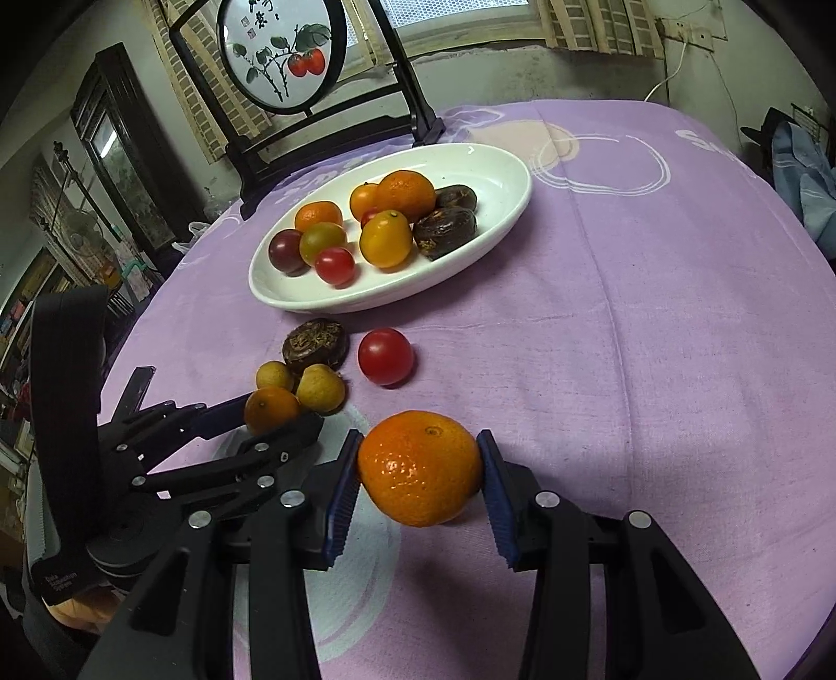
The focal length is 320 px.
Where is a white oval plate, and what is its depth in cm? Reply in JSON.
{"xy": [495, 173], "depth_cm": 25.2}
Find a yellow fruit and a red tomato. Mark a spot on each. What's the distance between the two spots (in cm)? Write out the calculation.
Yellow fruit: at (320, 391), depth ≈ 16.6 cm
Red tomato: at (384, 355), depth ≈ 16.1 cm
Gap in the image plane ≈ 4.0 cm
Depth gap = 16.6 − 16.1 = 0.5 cm
Distance = √(gap in the image plane² + depth gap²) = √(4.0² + 0.5²) = 4.0 cm
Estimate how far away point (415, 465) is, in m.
0.09
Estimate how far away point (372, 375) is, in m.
0.17
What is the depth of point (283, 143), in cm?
98.1
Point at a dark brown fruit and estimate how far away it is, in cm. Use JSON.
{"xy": [445, 230], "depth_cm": 19.5}
